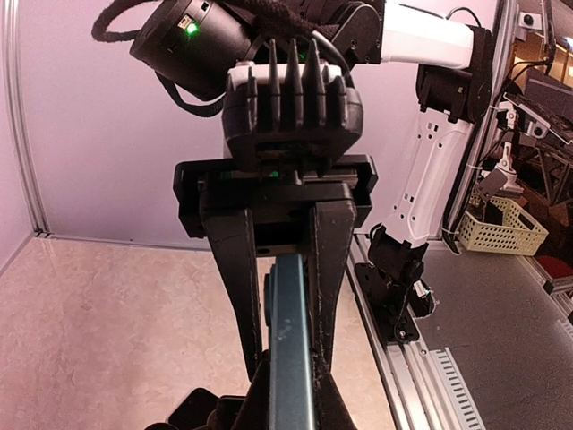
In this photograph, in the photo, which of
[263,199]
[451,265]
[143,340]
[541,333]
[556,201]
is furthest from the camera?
[556,201]

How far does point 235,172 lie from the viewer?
14.4cm

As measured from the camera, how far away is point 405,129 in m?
0.610

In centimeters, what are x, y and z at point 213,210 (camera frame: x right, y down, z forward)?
(-3.2, -0.2, 13.7)

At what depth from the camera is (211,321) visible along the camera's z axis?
18.45 inches

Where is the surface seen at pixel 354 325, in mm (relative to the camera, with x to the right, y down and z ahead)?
(109, 180, 490)

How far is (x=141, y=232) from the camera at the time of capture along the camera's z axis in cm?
67.8

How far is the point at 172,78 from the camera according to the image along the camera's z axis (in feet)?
0.529

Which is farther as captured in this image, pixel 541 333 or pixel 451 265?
pixel 451 265

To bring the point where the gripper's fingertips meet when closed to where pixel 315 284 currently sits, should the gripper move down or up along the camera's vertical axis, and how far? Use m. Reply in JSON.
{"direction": "up", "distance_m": 0.022}

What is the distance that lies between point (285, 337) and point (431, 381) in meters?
0.451

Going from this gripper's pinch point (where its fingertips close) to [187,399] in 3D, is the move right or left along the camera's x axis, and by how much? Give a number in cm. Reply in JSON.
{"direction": "left", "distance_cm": 12.6}

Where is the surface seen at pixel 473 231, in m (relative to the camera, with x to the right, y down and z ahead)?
(0.446, 0.038, 0.672)

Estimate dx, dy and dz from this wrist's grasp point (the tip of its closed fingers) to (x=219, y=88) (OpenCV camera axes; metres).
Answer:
(-0.041, -0.125, 0.078)

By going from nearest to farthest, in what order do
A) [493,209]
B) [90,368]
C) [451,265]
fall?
1. [90,368]
2. [451,265]
3. [493,209]

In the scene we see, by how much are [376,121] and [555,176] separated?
351.2cm

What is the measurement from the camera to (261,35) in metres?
0.170

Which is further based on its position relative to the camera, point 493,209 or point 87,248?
point 493,209

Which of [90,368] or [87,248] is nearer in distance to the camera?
[90,368]

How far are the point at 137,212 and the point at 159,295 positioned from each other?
0.238 metres

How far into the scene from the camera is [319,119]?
0.068m

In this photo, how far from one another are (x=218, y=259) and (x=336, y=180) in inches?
2.60

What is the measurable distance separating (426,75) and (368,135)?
10.08 inches

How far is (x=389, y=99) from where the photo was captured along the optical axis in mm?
575

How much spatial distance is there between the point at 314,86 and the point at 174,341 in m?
0.450

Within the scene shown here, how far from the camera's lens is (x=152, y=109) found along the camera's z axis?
543mm

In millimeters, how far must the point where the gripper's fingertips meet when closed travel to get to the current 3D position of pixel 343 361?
379
